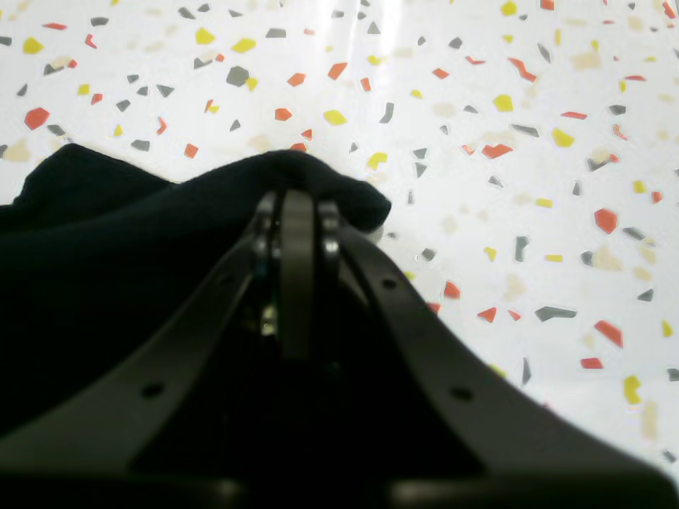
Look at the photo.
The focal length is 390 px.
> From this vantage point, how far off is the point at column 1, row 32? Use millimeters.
206 mm
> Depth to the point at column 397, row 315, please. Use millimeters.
76 mm
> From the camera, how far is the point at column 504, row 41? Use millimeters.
239 mm
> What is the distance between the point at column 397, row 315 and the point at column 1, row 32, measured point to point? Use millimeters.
282 mm
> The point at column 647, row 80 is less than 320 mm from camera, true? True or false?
True
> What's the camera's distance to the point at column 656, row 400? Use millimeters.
189 mm
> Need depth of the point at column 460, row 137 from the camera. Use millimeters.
216 mm
